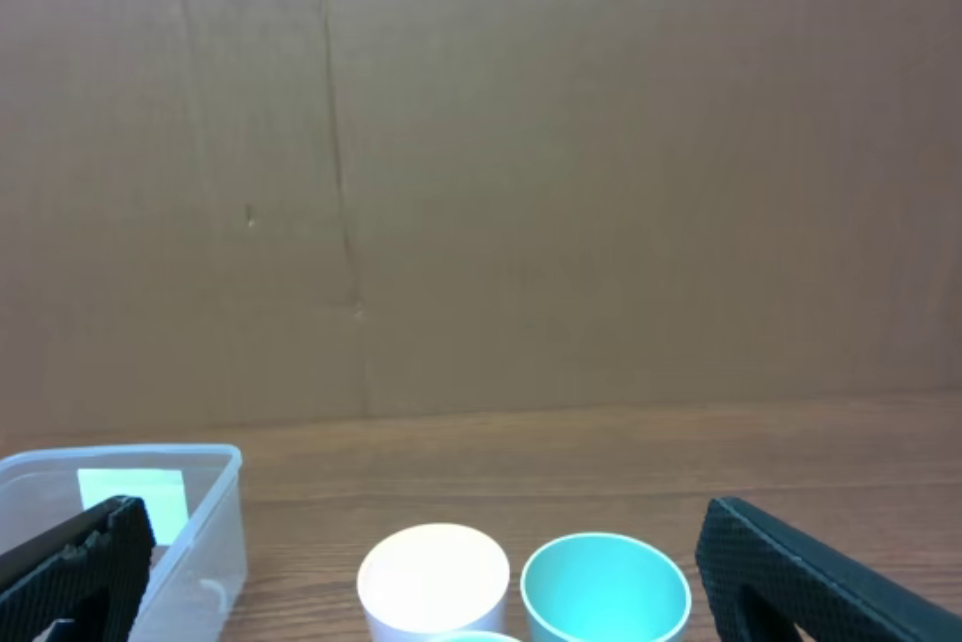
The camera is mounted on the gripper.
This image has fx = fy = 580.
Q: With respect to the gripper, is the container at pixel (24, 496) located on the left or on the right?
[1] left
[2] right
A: [1] left
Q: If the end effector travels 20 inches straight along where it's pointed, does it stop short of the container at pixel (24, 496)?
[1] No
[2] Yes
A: [1] No
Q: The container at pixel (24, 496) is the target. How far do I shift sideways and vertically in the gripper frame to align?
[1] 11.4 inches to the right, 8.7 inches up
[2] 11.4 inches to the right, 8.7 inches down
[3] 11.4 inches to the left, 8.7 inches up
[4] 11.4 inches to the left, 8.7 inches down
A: [4] 11.4 inches to the left, 8.7 inches down
